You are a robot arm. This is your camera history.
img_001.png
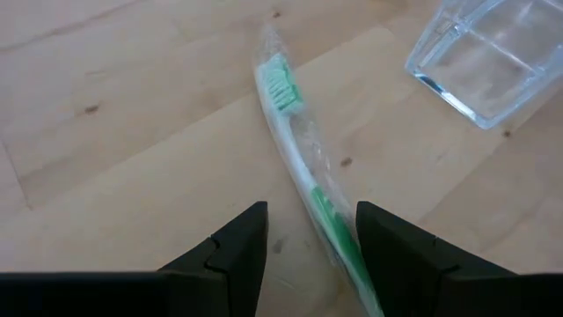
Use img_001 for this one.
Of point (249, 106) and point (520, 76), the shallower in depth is point (249, 106).
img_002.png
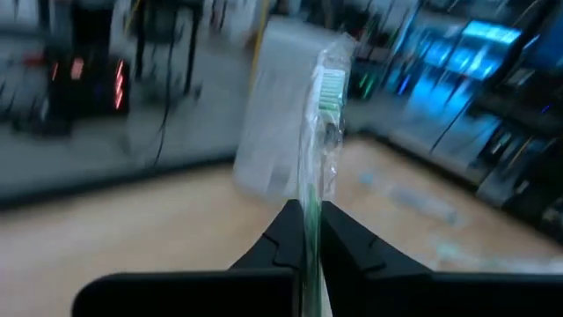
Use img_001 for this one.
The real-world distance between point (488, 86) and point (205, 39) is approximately 6.0 inches.
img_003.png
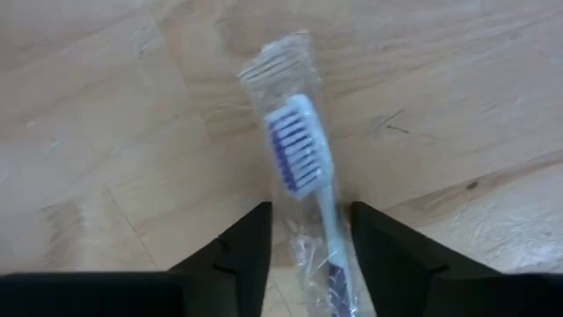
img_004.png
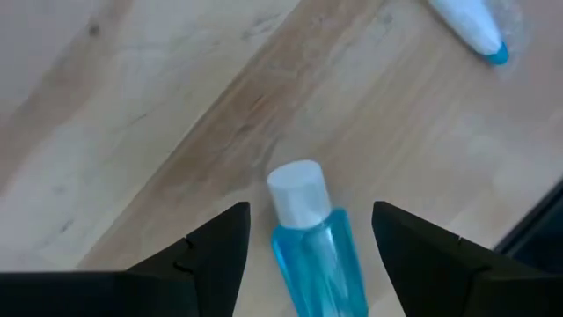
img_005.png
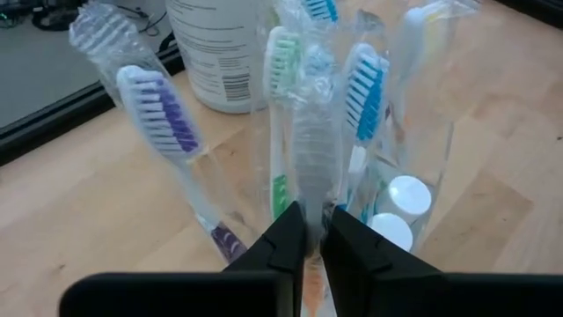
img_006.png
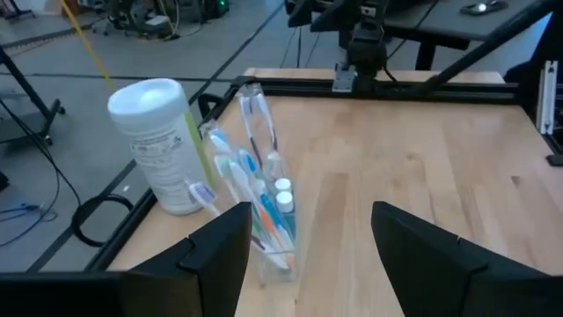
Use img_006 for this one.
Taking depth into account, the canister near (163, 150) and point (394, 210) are 15.1 inches apart.
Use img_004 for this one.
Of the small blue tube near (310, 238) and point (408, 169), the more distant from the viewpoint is point (408, 169).
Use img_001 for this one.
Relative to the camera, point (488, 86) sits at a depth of 5.9 inches.
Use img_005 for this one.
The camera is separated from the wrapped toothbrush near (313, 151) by 3.5 inches.
